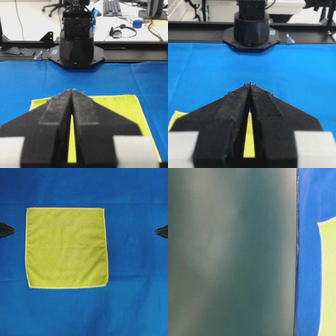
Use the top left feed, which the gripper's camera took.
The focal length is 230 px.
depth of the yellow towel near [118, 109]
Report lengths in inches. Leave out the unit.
22.3
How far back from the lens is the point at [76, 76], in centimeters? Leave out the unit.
67.7
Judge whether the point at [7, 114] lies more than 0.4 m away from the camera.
Yep.
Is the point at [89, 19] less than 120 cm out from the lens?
Yep.
